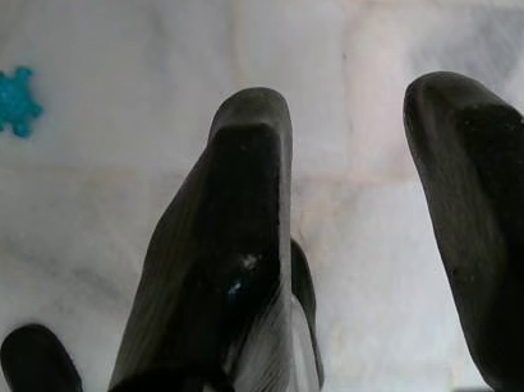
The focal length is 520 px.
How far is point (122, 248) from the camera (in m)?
0.639
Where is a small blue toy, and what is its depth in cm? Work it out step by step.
Position in the image: (14, 105)
Opposite edges: (2, 71), (19, 135)
Span in pixels = sqrt((19 - 2)^2 + (135 - 71)^2) = 66 px
True span: about 9.0 cm
Distance from the camera = focal length * true span / span in pixels = 520 * 9.0 / 66 = 70.9 cm
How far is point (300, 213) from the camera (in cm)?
65.4
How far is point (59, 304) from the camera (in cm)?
62.6
